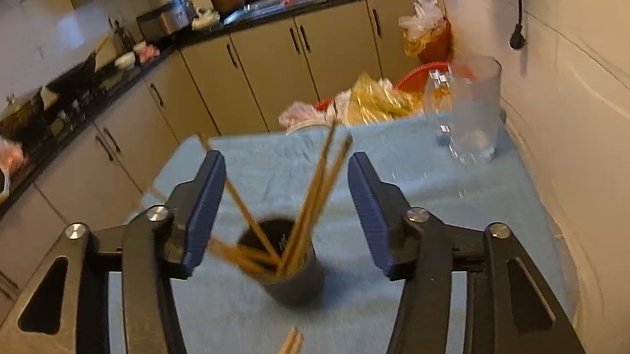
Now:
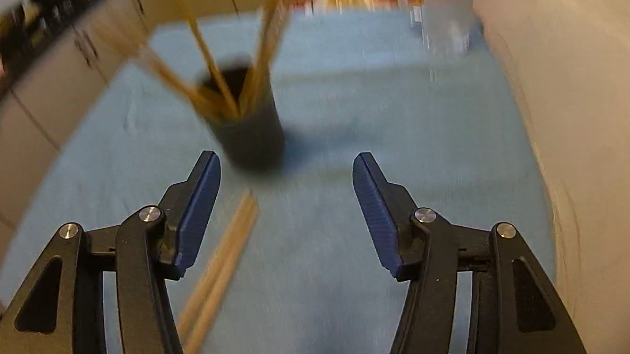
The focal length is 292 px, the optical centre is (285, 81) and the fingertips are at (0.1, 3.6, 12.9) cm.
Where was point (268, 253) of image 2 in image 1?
out of view
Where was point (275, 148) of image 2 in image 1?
[317, 286]
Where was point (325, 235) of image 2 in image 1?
out of view
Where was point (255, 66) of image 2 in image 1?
[297, 223]
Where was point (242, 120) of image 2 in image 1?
[287, 279]
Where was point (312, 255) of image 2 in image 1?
out of view
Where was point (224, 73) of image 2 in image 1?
[262, 224]
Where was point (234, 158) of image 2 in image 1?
[278, 299]
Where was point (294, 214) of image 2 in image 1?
[336, 345]
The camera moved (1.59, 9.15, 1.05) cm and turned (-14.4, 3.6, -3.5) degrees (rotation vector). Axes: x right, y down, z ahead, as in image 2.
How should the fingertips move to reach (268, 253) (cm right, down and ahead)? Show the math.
Match in image 1: out of view, so can't triangulate
Estimated depth ≈ 24.2 cm
Right of the camera ≈ -1.6 cm
Down from the camera ≈ 16.3 cm
Offset = (right, down, depth) - fingertips = (-1.6, 16.3, 24.2) - (0.1, 3.6, 12.9) = (-1.7, 12.7, 11.3) cm
If I closed now, would that point be between the fingertips? no
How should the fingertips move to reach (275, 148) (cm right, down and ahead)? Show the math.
Match in image 1: (317, 286)
Lens distortion: too large to triangulate
Estimated depth ≈ 31.4 cm
Right of the camera = (x - centre x) * depth / focal length = (275 - 285) * 31.4 / 292 = -1.1 cm
Down from the camera = (y - centre y) * depth / focal length = (148 - 81) * 31.4 / 292 = 7.2 cm
Offset = (right, down, depth) - fingertips = (-1.1, 7.2, 31.4) - (0.1, 3.6, 12.9) = (-1.2, 3.6, 18.5) cm
If I closed now, would that point be between the fingertips? no
